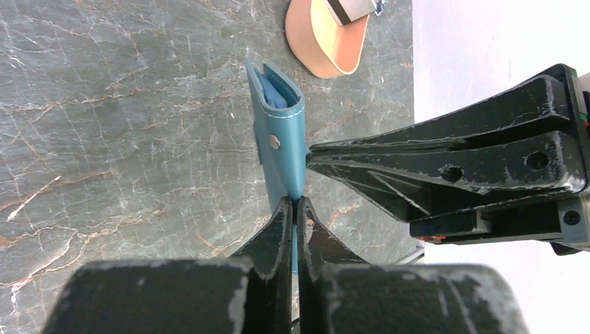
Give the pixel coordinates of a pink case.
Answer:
(327, 49)

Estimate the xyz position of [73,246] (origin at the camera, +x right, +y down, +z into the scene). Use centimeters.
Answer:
(-14.3, 5.0, 18.8)

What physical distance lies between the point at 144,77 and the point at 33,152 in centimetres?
8.5

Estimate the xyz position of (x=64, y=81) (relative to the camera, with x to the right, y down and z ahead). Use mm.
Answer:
(-147, -54, 186)

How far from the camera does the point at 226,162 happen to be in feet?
0.908

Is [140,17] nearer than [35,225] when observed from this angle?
No

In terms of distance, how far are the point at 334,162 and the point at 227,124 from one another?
14.3 cm

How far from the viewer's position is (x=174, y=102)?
0.239 meters

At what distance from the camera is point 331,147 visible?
6.81 inches

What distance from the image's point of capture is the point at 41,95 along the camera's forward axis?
0.177 meters

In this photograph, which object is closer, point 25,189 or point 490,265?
point 25,189

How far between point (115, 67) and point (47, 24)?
0.040 metres

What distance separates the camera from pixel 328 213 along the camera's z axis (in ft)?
1.298

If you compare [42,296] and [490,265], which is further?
[490,265]

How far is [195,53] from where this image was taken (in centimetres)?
25.3

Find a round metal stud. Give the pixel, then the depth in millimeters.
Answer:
[275,142], 127 millimeters

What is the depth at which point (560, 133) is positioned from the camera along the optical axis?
0.116m

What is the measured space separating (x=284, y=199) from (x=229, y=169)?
15.5cm

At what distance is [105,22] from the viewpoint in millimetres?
203
